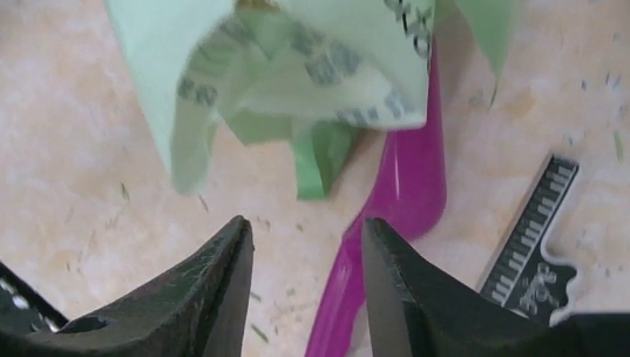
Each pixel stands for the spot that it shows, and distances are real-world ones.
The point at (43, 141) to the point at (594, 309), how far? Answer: 0.381 metres
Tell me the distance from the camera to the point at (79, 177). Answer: 0.363 metres
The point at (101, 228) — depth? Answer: 0.355 metres
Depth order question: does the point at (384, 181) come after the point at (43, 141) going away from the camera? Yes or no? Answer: no
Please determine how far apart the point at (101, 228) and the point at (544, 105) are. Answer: 0.302 metres
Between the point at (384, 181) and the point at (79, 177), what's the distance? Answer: 0.219 metres
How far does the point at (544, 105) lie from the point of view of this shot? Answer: 0.301 metres
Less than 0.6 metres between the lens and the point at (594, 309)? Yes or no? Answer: yes
